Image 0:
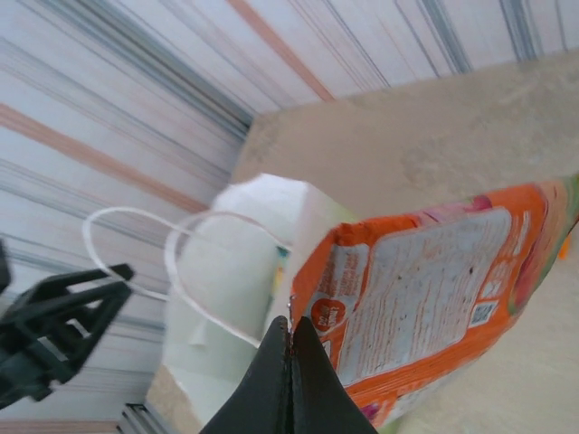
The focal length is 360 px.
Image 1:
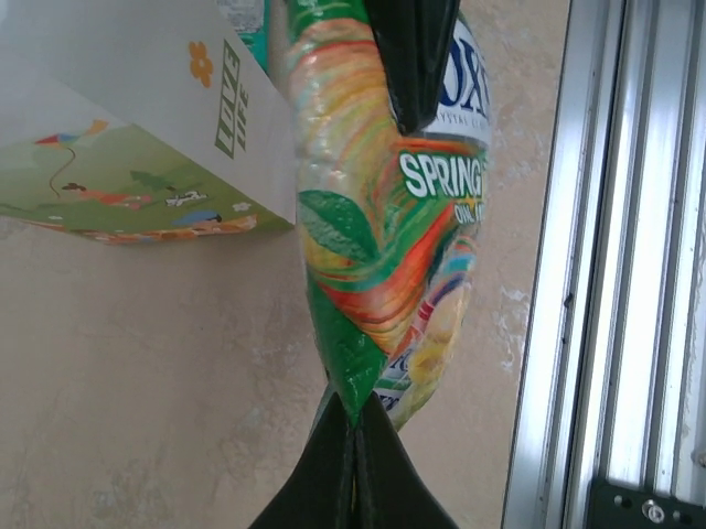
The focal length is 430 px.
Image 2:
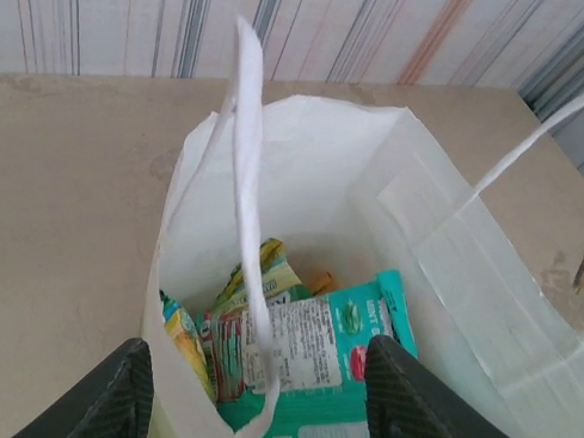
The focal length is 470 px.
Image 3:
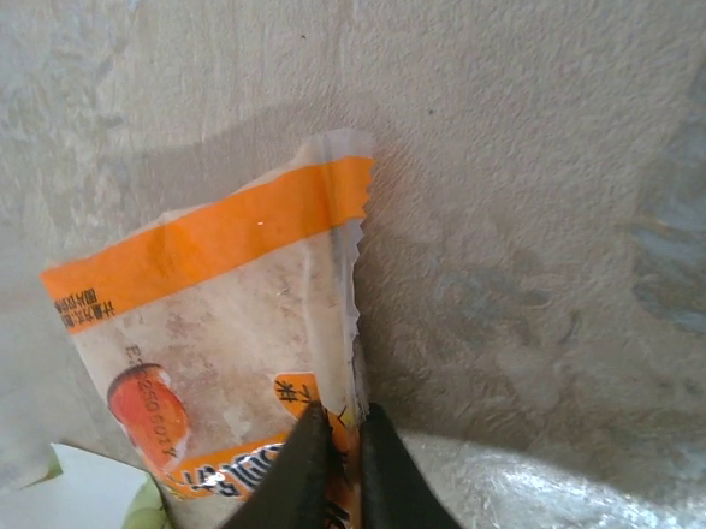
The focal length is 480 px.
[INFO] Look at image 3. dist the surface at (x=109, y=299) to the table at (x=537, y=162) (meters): 0.093
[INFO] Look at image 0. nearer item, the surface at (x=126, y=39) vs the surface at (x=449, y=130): surface at (x=449, y=130)
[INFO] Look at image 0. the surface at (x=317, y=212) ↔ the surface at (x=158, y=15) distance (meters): 0.585
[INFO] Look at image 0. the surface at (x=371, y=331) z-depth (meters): 0.130
